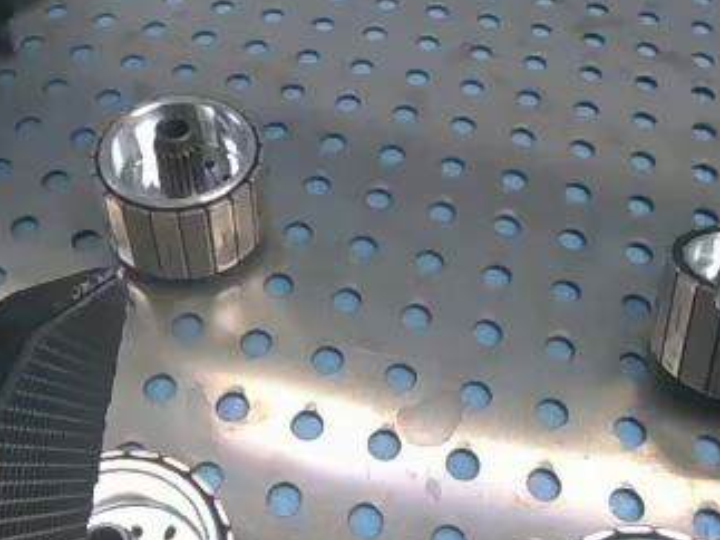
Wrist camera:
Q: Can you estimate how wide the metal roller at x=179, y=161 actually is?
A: Looks like 0.033 m.
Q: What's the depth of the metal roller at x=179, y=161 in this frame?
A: Its depth is about 0.188 m.
